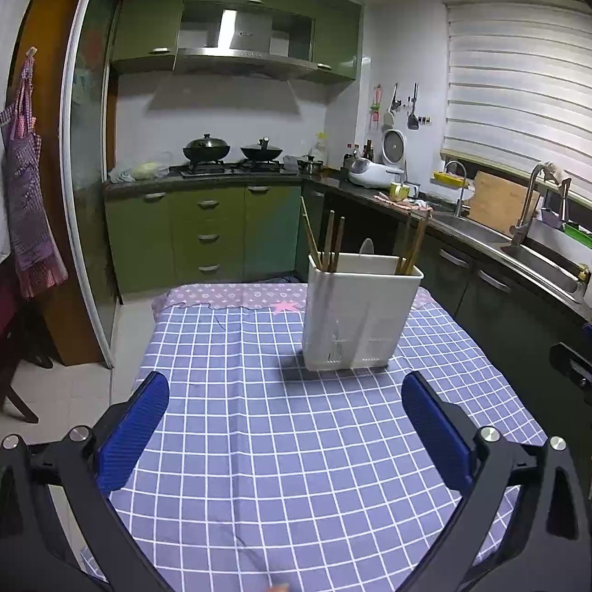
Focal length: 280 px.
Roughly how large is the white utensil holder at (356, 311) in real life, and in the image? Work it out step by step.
Physical size ≈ 16.3 cm
Edge pixels: (358, 367), (366, 254)
Size in the image = sqrt((366 - 358)^2 + (367 - 254)^2) = 113 px
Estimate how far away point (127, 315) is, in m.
1.64
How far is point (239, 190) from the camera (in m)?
1.65
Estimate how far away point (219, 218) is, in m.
1.70
